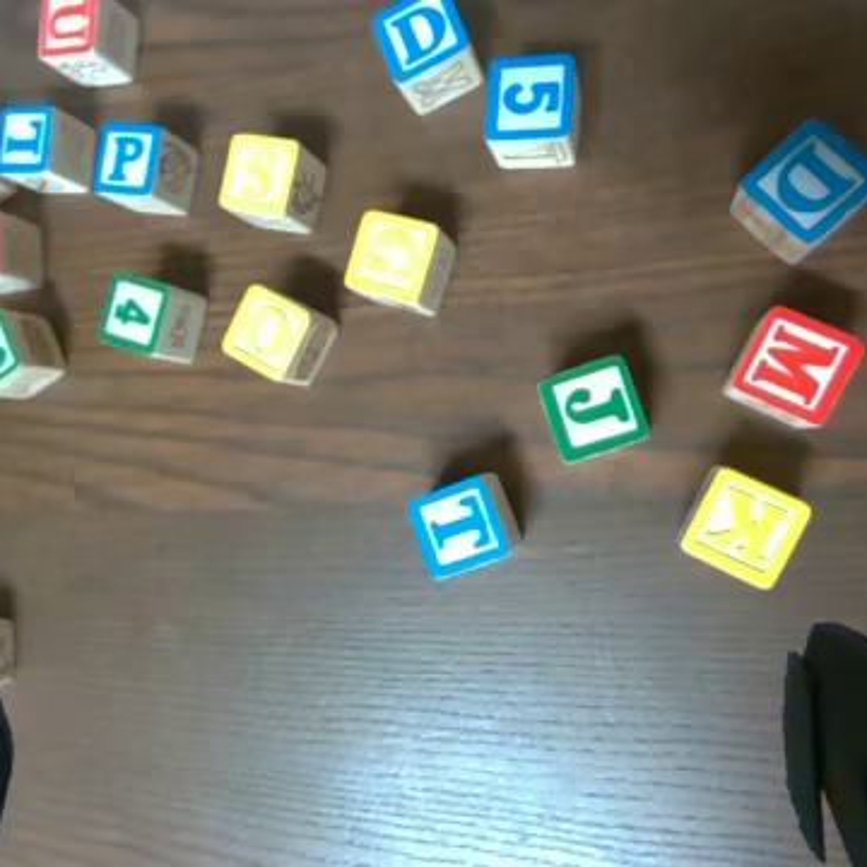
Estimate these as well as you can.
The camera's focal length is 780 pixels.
Q1. With only leftward moves allowed in the camera's view, which of the yellow block located at (263, 340) or the cube located at (535, 85) should be moved to close the gap between them?
A) the yellow block
B) the cube
A1. B

Q2. Is the yellow block located at (263, 340) less or more of a hazard to an arm working on the left side of the view than to one on the right?
A) less
B) more
A2. B

Q3. I want to add a text label beside the cube located at (535, 85) on its side facing the gripper. Should it go to the left or right of the cube located at (535, 85)?
A) right
B) left
A3. B

